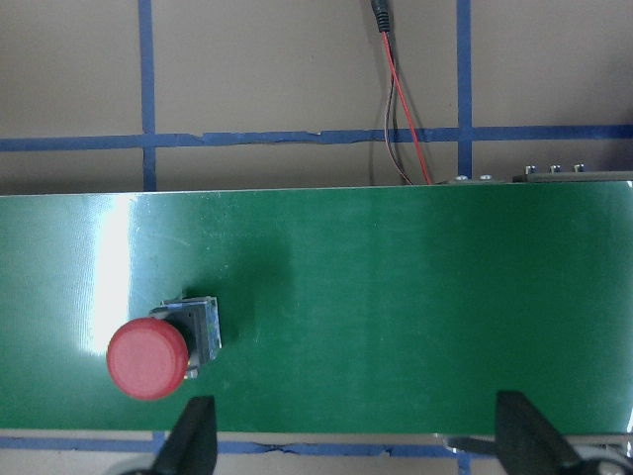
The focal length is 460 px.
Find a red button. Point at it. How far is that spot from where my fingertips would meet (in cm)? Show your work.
Where the fingertips would meet: pixel (352, 403), depth ≈ 16.0 cm
Red button: pixel (148, 356), depth ≈ 22.2 cm
Ahead = object depth - fingertip depth = 22.2 - 16.0 = 6.2 cm
Right of the fingertips ≈ -9.4 cm
Down from the fingertips ≈ 0.0 cm
Distance = √(ahead² + right² + down²) = √(6.2² + (-9.4)² + 0.0²) = 11.3 cm
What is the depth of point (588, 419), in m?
0.271
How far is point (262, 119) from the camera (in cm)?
34.4
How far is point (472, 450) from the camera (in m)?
0.304
